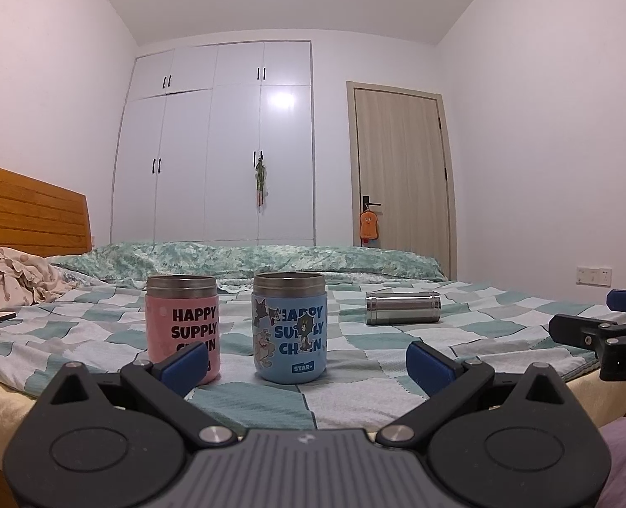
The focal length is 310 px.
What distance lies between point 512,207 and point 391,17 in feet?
6.850

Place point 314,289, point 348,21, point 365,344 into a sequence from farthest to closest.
1. point 348,21
2. point 365,344
3. point 314,289

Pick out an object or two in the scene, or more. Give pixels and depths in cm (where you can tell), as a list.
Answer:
- wooden headboard [30, 209]
- upright pink mug [182, 322]: 28.3 cm
- upright blue mug [290, 327]: 30.5 cm

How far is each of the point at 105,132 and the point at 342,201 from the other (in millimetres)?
2158

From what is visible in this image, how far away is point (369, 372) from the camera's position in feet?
1.076

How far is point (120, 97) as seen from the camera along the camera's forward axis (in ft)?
7.387

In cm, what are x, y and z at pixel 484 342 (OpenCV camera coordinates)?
(24.4, 12.3, 38.1)

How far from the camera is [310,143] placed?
8.119 feet

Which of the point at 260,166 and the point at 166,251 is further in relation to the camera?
the point at 260,166

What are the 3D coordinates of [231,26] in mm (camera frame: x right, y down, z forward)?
(-778, -2240, 2368)

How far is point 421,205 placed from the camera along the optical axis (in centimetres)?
254.8

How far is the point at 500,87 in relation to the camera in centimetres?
177.6

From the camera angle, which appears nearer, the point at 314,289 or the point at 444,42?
the point at 314,289

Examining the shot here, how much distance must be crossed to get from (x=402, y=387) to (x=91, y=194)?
2.597 meters

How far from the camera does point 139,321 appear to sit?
1.861 ft

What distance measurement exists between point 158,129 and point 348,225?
6.150 ft

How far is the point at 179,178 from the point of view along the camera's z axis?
238.2 cm

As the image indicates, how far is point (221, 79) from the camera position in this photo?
2.424 metres
